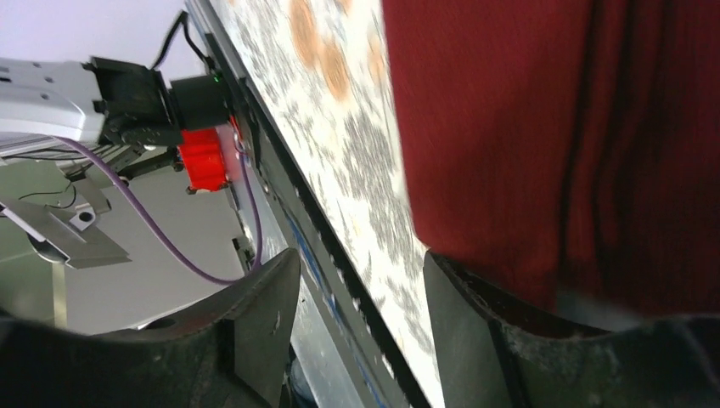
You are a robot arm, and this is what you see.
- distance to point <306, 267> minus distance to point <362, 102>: 8.1 in
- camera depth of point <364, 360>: 11.8 in
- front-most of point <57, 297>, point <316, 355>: point <316, 355>
